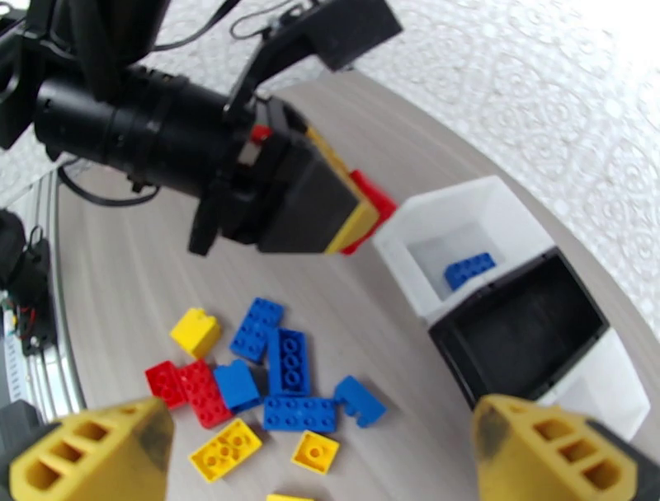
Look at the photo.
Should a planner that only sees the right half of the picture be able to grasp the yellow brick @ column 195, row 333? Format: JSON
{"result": "no"}
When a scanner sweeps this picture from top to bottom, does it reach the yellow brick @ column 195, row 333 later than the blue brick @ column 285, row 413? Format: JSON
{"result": "no"}
